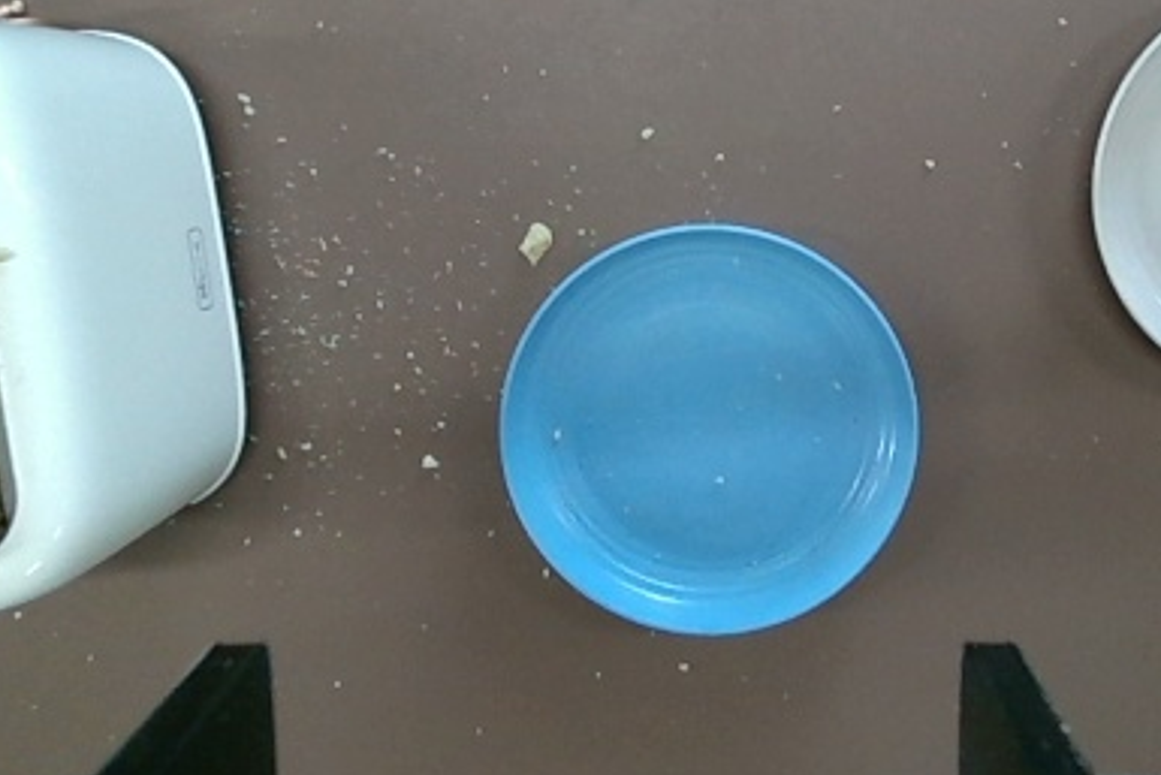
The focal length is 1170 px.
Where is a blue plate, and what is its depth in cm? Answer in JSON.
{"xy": [707, 393], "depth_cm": 56.8}
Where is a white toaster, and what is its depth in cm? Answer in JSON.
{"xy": [37, 140], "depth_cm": 42.1}
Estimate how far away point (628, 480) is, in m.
0.573
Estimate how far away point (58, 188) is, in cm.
42.6
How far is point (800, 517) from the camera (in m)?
0.572
